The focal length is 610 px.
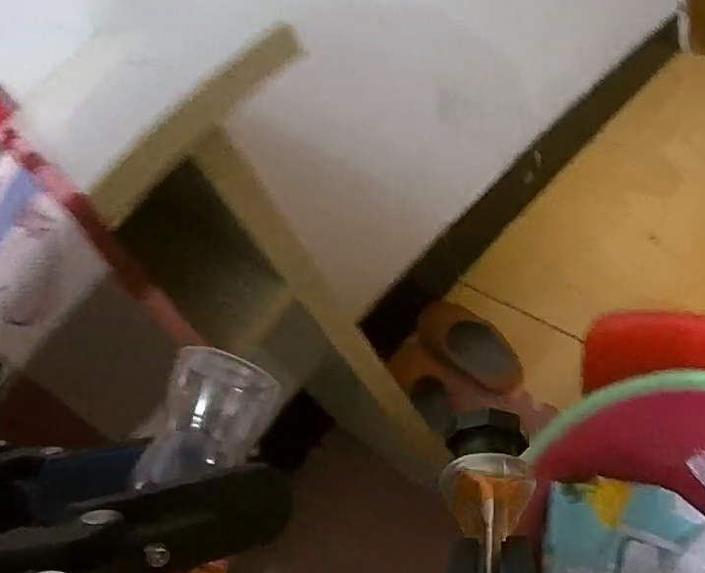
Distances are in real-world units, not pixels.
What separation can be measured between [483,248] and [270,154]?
52.8 cm

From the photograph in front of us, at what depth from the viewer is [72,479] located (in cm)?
13.7

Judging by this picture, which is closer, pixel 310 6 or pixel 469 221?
pixel 310 6

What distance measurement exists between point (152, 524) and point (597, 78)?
135.8 cm

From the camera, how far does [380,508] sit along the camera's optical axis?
922mm

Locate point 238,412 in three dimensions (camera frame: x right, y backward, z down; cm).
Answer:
(-2.8, -14.4, 3.0)

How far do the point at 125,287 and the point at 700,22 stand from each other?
1574 mm

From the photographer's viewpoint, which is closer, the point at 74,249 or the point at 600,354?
the point at 74,249

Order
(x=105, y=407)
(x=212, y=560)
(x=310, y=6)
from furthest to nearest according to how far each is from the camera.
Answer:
(x=310, y=6)
(x=105, y=407)
(x=212, y=560)

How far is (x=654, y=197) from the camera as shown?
1.100 meters

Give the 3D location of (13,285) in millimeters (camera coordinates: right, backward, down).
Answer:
(-169, -266, -9)

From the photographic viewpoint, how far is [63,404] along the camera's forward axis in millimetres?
293

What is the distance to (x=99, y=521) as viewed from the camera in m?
0.096

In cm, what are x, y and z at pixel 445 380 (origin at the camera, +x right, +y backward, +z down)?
(15.4, -98.6, 15.5)

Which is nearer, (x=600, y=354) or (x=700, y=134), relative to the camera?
(x=600, y=354)

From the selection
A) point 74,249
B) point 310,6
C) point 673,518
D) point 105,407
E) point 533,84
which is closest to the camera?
point 74,249

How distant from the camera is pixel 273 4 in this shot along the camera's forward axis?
721 millimetres

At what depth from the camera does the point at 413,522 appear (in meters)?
0.884

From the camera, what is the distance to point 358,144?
35.68 inches

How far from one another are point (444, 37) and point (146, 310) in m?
0.779

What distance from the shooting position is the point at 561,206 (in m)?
1.181

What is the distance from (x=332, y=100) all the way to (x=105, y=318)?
0.622 m

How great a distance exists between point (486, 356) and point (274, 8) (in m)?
0.638
